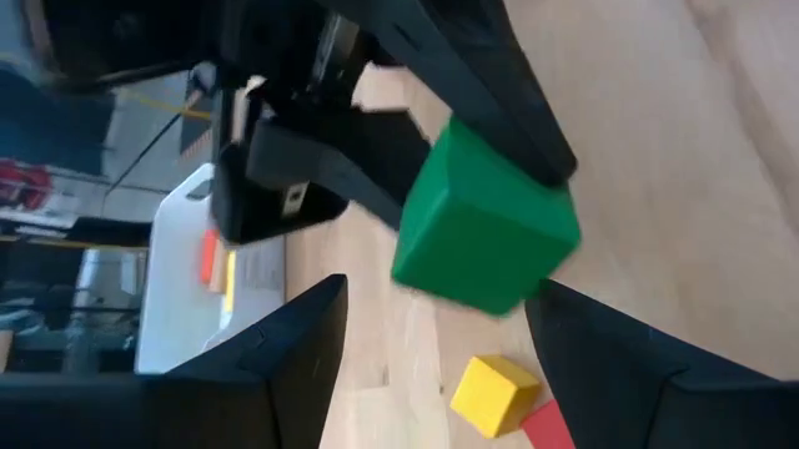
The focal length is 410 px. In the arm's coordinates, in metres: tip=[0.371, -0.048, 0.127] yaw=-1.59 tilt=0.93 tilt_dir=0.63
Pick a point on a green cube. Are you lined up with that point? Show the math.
Green cube: pixel (490, 228)
Spot straight below the gripper: (439, 298)
Offset right in the picture ~ 0.028 m
Offset up in the picture ~ 0.008 m
Picture right, in the arm's axes = (cos(yaw), sin(yaw)) = (cos(-1.59), sin(-1.59)) = (-0.019, -1.000)
Picture up, in the arm's axes = (-sin(yaw), cos(yaw)) = (1.000, -0.019)
Move = offset right * picture right + offset up * picture up = 0.028 * (-0.019, -1.000) + 0.008 * (1.000, -0.019) = (0.007, -0.028) m
Goal = tip + move = (0.371, -0.048) + (0.007, -0.028) = (0.378, -0.076) m
Distance to move = sqrt(0.007**2 + (-0.028)**2) = 0.029 m
Lined up (within 0.02 m)? 0.029 >= 0.02, so no
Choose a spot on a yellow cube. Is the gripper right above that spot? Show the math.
Yellow cube: pixel (497, 392)
Spot straight below the gripper: (439, 298)
Offset right in the picture ~ -0.041 m (as if seen from straight overhead; perspective puts the point's pixel right of the landing spot)
Offset up in the picture ~ -0.028 m
Picture right, in the arm's axes = (cos(yaw), sin(yaw)) = (cos(-1.59), sin(-1.59)) = (-0.019, -1.000)
Picture up, in the arm's axes = (-sin(yaw), cos(yaw)) = (1.000, -0.019)
Move = offset right * picture right + offset up * picture up = -0.041 * (-0.019, -1.000) + (-0.028) * (1.000, -0.019) = (-0.027, 0.042) m
Goal = tip + move = (0.371, -0.048) + (-0.027, 0.042) = (0.344, -0.006) m
Distance to move = sqrt((-0.027)**2 + 0.042**2) = 0.050 m
Lined up (within 0.02 m)? 0.050 >= 0.02, so no
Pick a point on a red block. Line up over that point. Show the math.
Red block: pixel (544, 428)
Spot straight below the gripper: (439, 298)
Offset right in the picture ~ -0.022 m (as if seen from straight overhead; perspective puts the point's pixel right of the landing spot)
Offset up in the picture ~ -0.044 m
Picture right, in the arm's axes = (cos(yaw), sin(yaw)) = (cos(-1.59), sin(-1.59)) = (-0.019, -1.000)
Picture up, in the arm's axes = (-sin(yaw), cos(yaw)) = (1.000, -0.019)
Move = offset right * picture right + offset up * picture up = -0.022 * (-0.019, -1.000) + (-0.044) * (1.000, -0.019) = (-0.044, 0.023) m
Goal = tip + move = (0.371, -0.048) + (-0.044, 0.023) = (0.327, -0.025) m
Distance to move = sqrt((-0.044)**2 + 0.023**2) = 0.050 m
Lined up before the move (within 0.02 m)? 0.050 >= 0.02, so no
